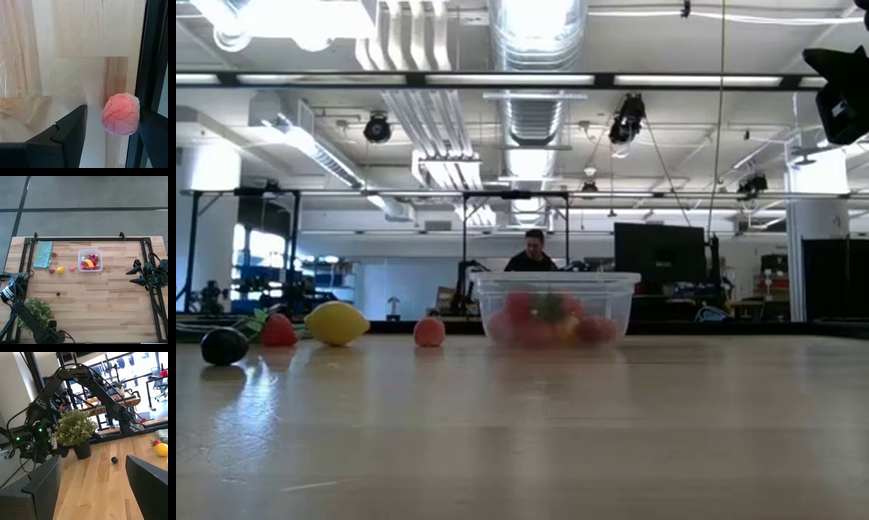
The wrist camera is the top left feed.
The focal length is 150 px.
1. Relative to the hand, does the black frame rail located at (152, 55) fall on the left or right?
right
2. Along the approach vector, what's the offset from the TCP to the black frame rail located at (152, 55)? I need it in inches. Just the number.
0.3
